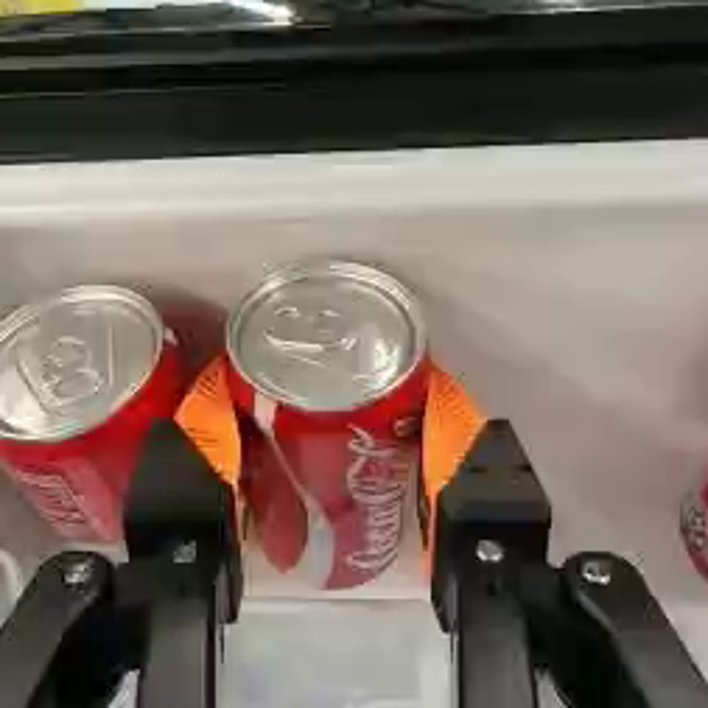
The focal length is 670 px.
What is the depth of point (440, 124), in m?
0.16
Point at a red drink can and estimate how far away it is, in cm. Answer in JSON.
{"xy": [328, 337], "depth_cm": 17.2}
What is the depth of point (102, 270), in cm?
19.4
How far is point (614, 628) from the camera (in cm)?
11.2
